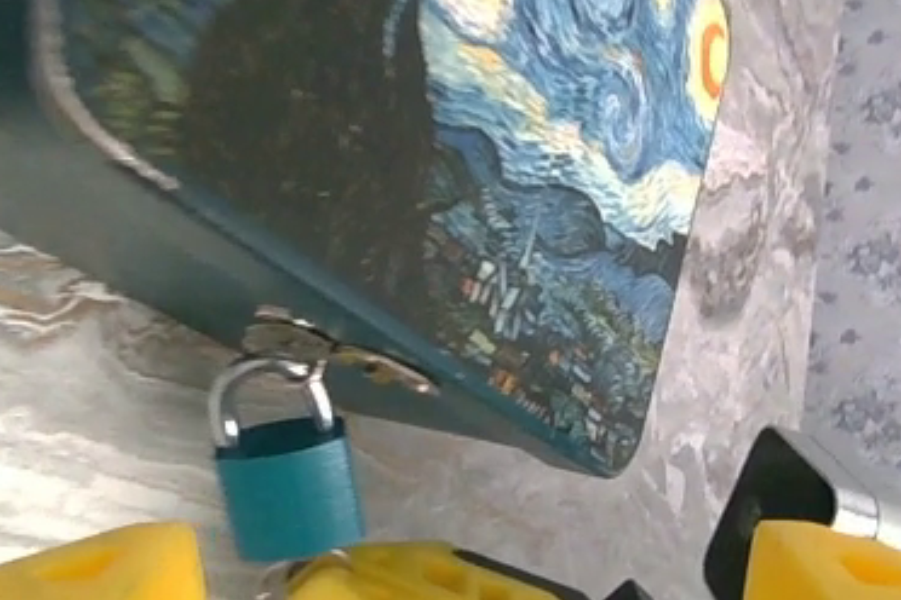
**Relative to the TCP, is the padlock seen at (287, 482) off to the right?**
no

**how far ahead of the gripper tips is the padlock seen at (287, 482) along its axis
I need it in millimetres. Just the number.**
64

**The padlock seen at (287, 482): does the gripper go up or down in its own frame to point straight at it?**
down

